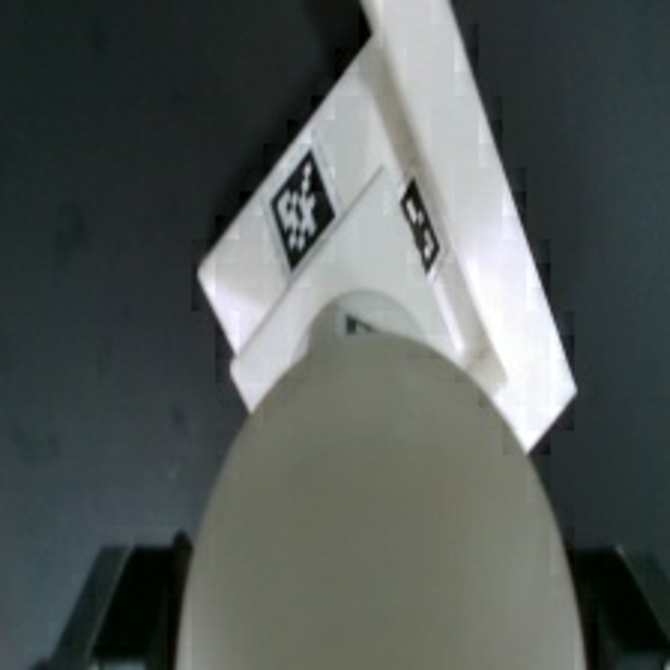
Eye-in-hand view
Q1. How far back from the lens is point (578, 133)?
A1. ~7.8 inches

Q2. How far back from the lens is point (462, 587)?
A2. ~2.6 inches

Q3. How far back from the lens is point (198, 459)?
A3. ~8.5 inches

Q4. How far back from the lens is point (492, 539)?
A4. ~2.7 inches

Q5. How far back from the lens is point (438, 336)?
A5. ~5.7 inches

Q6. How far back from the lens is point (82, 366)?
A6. ~8.1 inches

